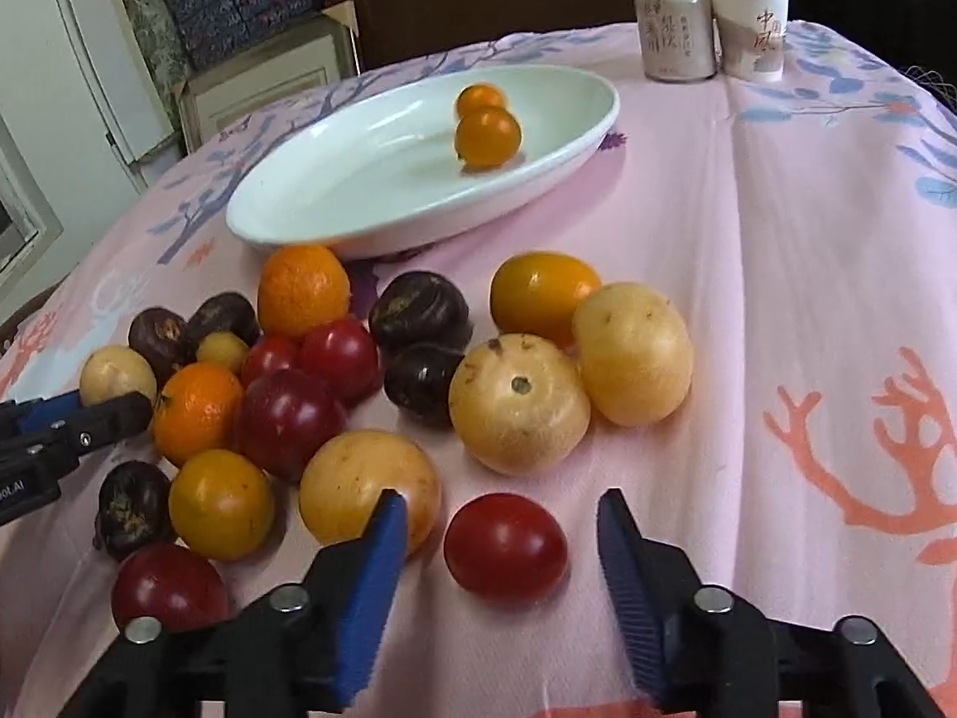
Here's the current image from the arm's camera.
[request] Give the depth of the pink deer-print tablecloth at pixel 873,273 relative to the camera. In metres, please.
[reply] 0.165 m from the camera.
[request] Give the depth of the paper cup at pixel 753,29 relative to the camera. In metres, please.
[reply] 0.296 m from the camera.
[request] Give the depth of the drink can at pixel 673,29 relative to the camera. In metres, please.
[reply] 0.321 m from the camera.
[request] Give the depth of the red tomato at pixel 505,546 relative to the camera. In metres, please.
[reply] 0.117 m from the camera.
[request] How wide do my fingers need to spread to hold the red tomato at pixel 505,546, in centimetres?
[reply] Looks like 3.2 cm.
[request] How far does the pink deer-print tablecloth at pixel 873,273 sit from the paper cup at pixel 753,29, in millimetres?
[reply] Close to 267 mm.
